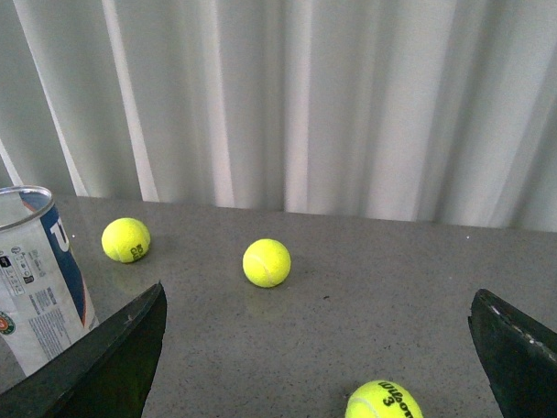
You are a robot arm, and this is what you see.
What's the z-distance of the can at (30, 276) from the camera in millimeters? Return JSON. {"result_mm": 297}
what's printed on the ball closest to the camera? it has wilson and a number 3 printed on it in black.
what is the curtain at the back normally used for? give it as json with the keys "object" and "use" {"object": "curtain", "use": "blocking light or giving privacy"}
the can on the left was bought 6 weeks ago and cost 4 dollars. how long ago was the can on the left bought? the can was bought 6 weeks ago.
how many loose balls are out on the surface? three balls
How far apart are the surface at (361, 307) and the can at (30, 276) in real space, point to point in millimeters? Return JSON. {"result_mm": 380}
